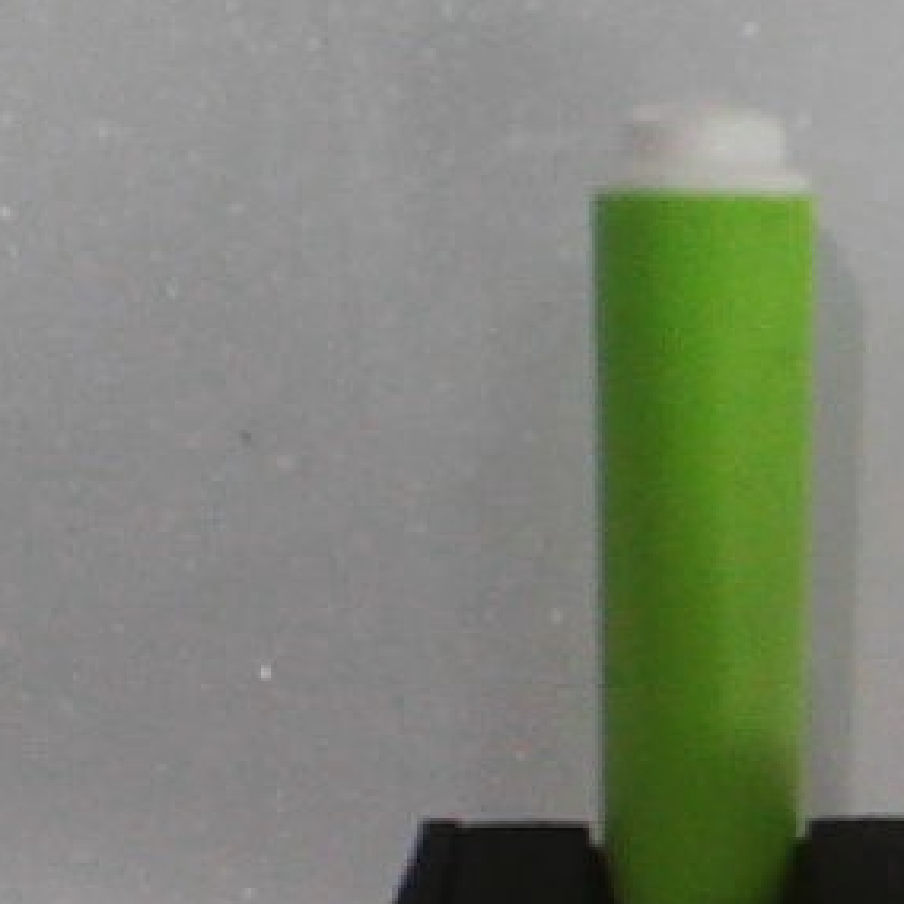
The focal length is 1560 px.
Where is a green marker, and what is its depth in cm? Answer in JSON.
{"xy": [701, 240], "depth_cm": 9.6}
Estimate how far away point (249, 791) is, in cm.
12.9
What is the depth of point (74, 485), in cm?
12.5
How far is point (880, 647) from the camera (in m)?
0.124
